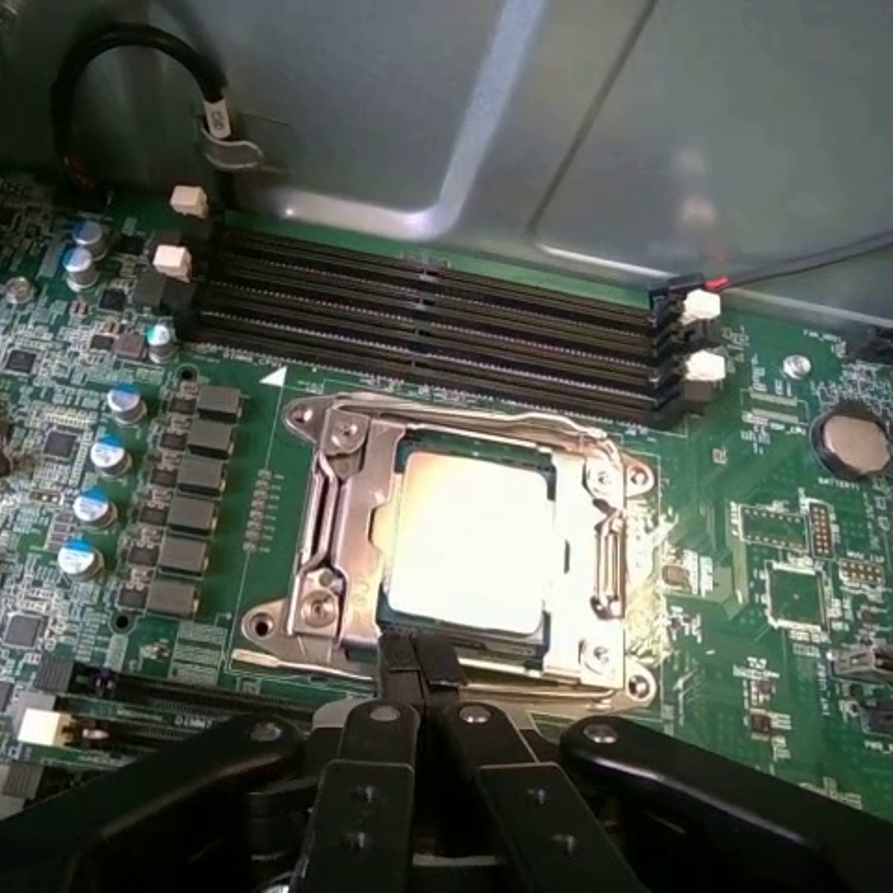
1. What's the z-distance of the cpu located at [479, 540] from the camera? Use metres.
0.181m from the camera.
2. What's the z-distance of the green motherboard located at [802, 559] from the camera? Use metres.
0.199m from the camera.
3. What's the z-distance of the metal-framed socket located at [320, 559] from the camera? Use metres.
0.177m from the camera.
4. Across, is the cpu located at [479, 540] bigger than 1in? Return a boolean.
true
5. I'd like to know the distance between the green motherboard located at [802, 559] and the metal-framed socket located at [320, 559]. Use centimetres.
The distance is about 13.3cm.
